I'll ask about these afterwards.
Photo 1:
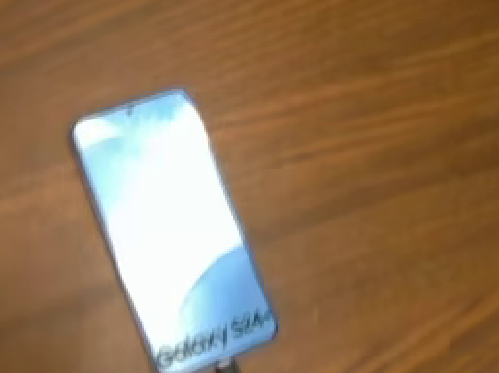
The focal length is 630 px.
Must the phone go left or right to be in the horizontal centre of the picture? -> right
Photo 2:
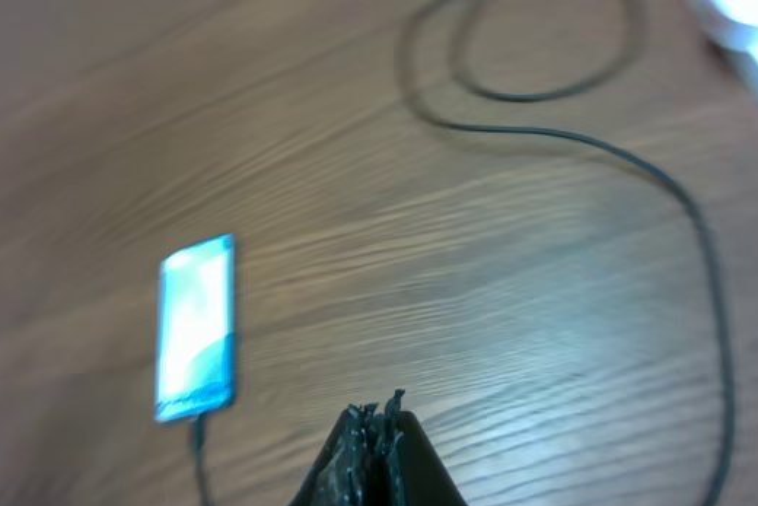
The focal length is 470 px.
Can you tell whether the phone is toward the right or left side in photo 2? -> left
